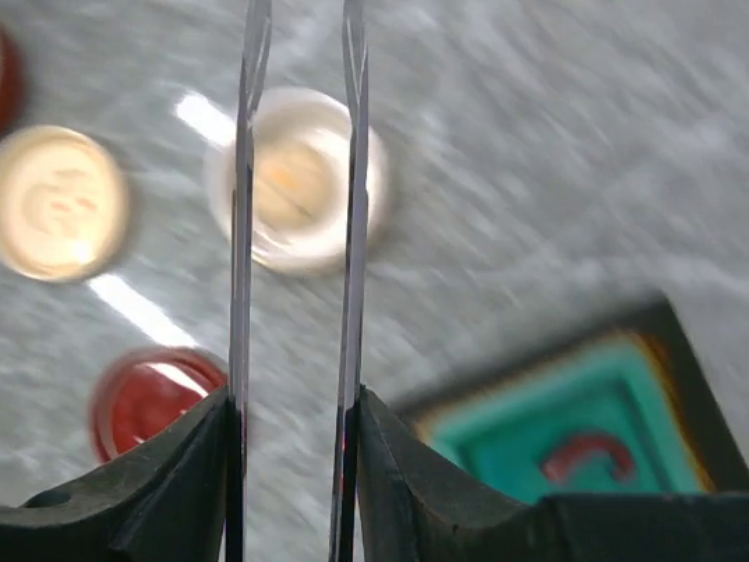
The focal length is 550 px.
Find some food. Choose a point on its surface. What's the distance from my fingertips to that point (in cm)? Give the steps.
Where the fingertips would meet: at (293, 400), depth ~ 14.9 cm
Food: at (294, 188), depth ~ 36.5 cm
Ahead = object depth - fingertip depth = 36.5 - 14.9 = 21.6 cm
Right of the fingertips ~ -0.7 cm
Down from the fingertips ~ -11.3 cm
Straight-line distance = sqrt(ahead**2 + right**2 + down**2) = sqrt(21.6**2 + (-0.7)**2 + (-11.3)**2) = 24.4 cm
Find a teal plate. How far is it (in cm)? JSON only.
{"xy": [527, 439], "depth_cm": 37.7}
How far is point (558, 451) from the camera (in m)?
0.374
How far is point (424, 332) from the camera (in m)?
0.397
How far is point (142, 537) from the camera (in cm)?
7.1
